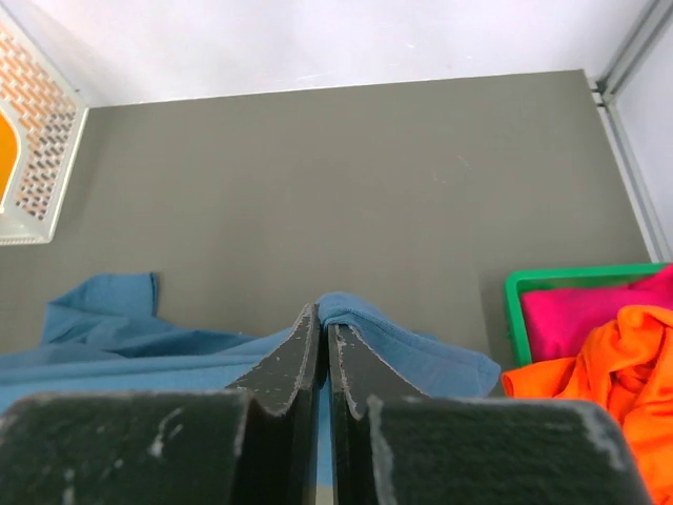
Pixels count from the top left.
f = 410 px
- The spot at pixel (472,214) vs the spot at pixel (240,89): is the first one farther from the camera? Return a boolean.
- false
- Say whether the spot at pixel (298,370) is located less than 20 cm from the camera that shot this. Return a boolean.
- true
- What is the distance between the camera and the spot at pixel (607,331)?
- 36.1 cm
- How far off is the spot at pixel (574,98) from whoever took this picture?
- 61.8 cm
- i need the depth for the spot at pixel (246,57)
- 61.2 cm
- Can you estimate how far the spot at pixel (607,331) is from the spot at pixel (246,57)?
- 57.9 cm
